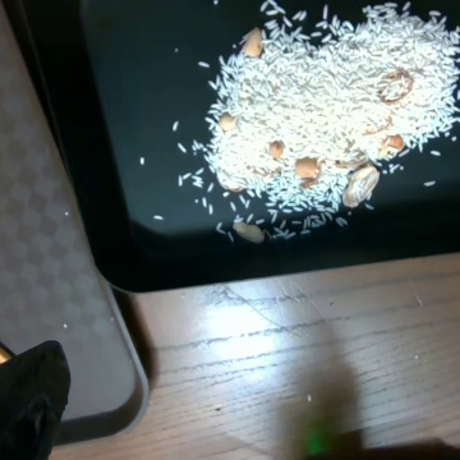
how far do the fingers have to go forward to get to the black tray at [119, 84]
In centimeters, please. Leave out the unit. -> 19.0
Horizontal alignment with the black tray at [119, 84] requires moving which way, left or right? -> left
